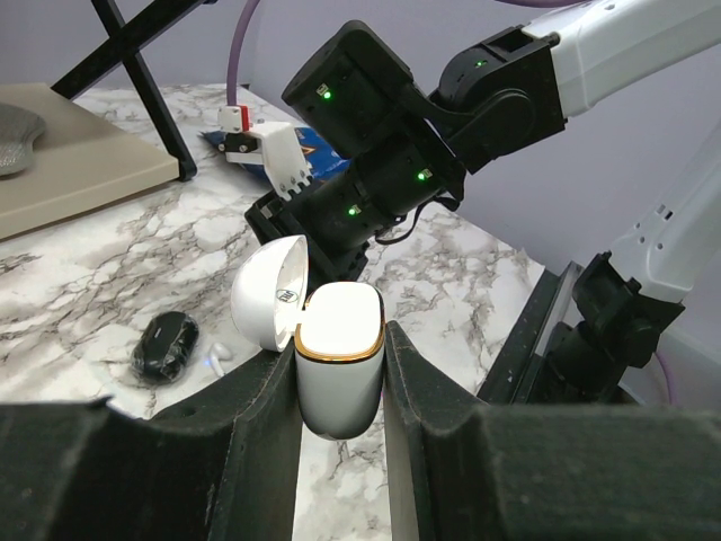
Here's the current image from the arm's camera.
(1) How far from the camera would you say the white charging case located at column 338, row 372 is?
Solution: 0.101 metres, roughly.
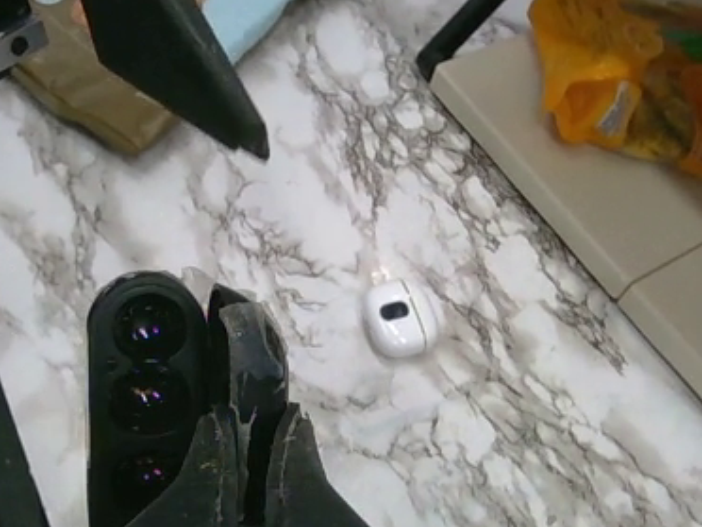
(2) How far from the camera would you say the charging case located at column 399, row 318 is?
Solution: 0.488 metres, roughly.
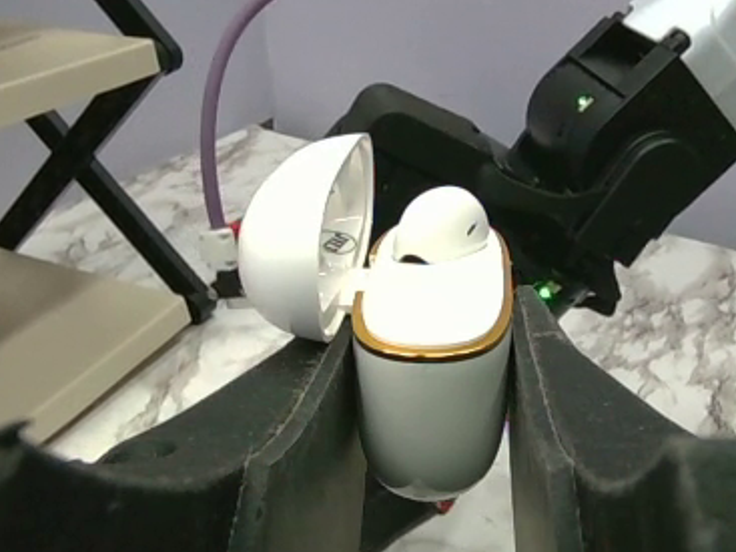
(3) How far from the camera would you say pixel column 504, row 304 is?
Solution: 0.111 metres, roughly.
